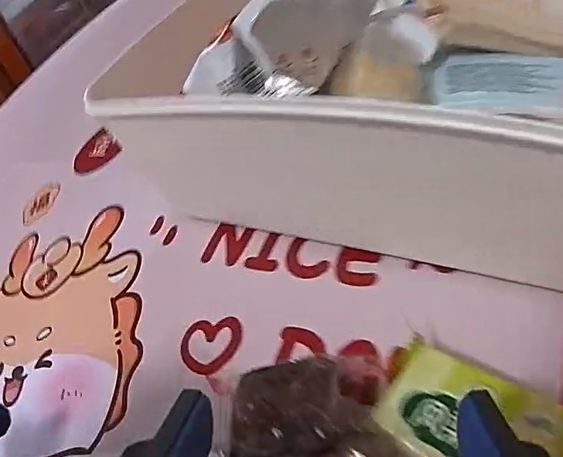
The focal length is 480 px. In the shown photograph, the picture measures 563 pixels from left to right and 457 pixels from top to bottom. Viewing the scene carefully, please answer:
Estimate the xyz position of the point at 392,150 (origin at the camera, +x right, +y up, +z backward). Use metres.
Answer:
(0.034, 0.025, -0.144)

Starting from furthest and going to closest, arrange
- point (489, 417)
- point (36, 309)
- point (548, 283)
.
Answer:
point (36, 309)
point (548, 283)
point (489, 417)

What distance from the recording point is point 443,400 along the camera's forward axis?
141 millimetres

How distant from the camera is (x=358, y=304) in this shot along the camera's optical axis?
19.6 centimetres

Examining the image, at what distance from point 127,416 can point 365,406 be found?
0.113 metres

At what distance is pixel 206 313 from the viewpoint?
21.8cm

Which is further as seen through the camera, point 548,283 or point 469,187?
point 548,283

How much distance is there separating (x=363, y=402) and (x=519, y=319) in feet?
0.239

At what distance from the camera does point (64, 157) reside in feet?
1.207

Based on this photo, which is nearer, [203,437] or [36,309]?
[203,437]

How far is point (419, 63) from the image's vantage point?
0.741 ft

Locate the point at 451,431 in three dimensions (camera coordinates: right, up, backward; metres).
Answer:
(0.053, -0.064, -0.132)

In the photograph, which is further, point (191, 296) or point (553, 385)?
point (191, 296)

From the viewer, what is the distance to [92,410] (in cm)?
20.2

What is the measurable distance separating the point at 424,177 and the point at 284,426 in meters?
0.093

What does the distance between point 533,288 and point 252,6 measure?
183 mm

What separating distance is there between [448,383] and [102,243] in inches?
8.49

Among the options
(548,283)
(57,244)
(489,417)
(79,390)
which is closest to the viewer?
(489,417)

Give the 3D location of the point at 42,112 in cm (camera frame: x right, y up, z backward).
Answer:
(-25.9, 12.9, -45.7)

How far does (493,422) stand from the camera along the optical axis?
0.302 ft

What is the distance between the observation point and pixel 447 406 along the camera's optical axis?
139 millimetres

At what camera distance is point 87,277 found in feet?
0.860
